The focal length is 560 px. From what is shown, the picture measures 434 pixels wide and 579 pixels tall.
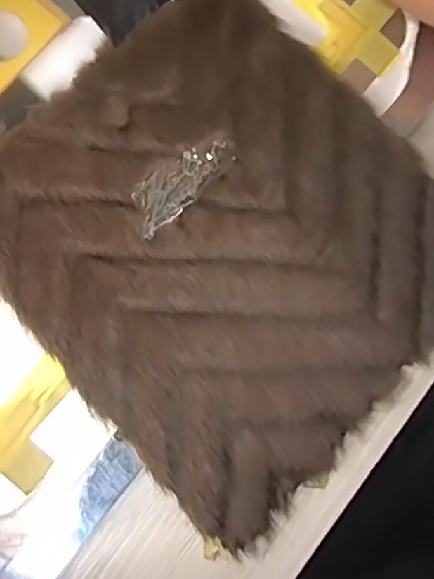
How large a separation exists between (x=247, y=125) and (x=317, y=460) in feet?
0.666

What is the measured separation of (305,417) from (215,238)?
0.117 meters

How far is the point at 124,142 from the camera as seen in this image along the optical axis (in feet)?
1.036

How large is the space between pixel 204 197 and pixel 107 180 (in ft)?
0.191

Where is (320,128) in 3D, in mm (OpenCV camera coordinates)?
(63, -98, 335)

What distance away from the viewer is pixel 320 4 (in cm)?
35.0

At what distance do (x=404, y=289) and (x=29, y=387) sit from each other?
0.234 m

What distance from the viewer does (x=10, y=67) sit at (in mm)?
300

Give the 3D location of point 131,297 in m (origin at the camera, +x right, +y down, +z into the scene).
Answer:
(-0.049, 0.004, 0.316)

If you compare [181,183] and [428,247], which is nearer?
[181,183]

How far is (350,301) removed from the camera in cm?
34.8

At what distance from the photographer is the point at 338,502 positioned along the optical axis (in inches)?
14.52

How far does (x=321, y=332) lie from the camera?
0.343 metres

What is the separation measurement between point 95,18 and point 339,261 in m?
0.212

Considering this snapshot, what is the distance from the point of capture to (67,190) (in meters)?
0.306

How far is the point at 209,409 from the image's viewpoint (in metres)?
0.326

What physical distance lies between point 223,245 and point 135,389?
0.095 metres

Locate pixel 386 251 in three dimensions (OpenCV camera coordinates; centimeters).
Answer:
(10.4, -2.5, 35.4)

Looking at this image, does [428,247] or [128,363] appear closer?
[128,363]

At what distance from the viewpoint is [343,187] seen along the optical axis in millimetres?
340
